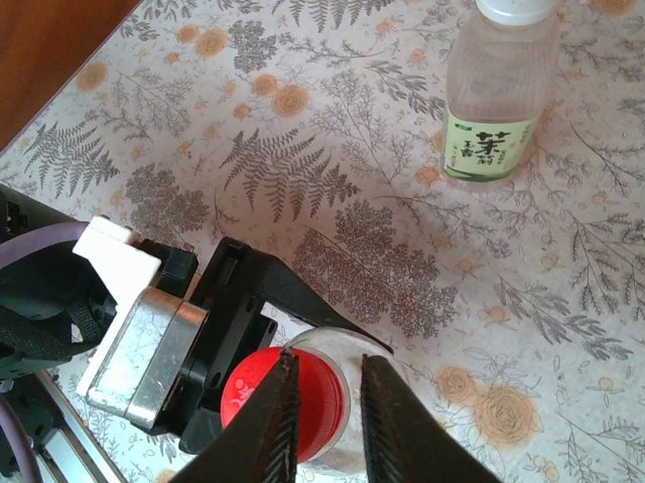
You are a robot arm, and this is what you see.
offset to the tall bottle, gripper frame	Right: 3.9 in, up: 1.7 in, forward: 6.7 in
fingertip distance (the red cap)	1.1 in
